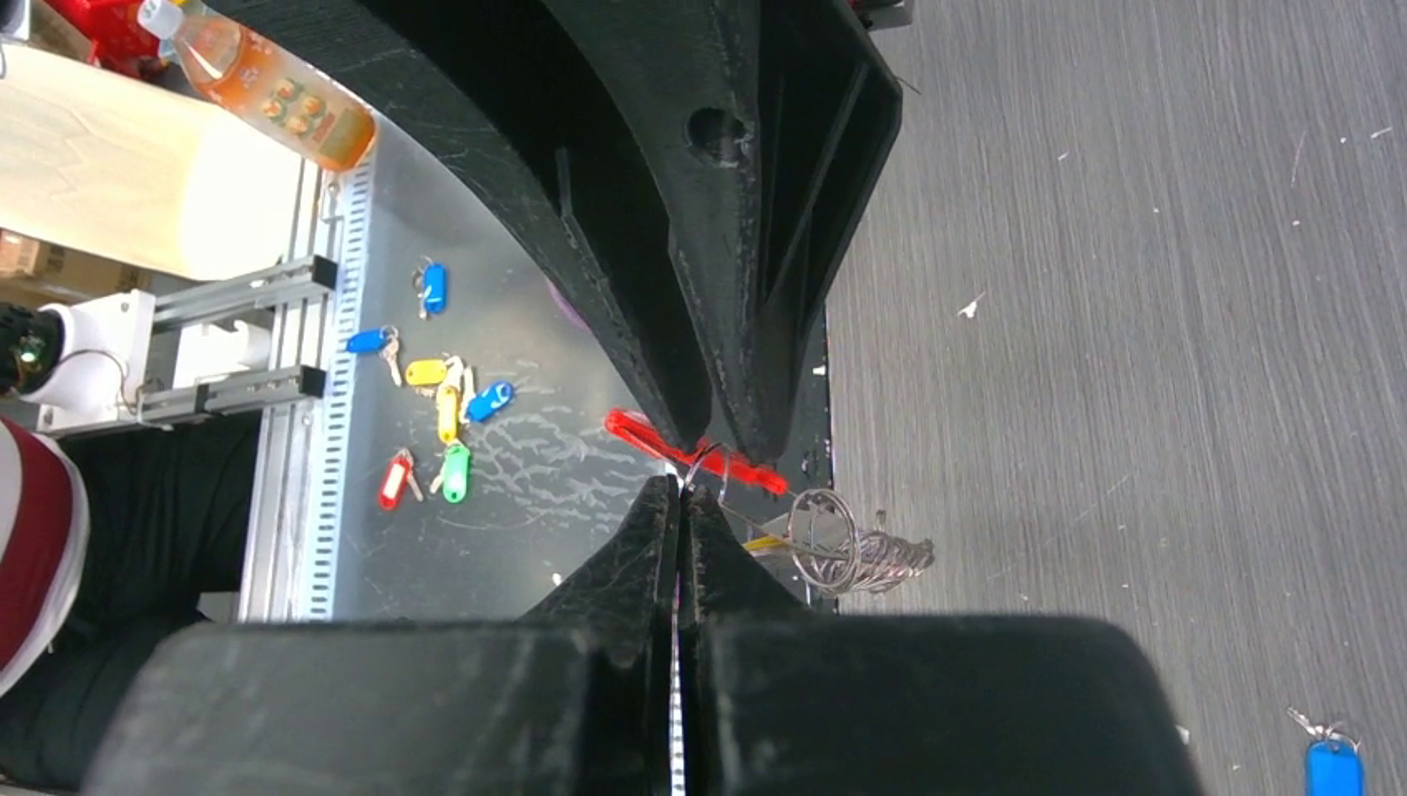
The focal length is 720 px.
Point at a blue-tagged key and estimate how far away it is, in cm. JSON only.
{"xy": [481, 407], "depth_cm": 62.5}
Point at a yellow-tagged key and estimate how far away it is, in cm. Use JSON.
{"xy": [427, 372], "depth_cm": 65.9}
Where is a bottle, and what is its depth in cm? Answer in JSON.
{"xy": [246, 73], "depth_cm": 62.6}
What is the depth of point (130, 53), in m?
2.332
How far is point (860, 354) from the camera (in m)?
0.514
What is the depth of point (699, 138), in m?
0.096
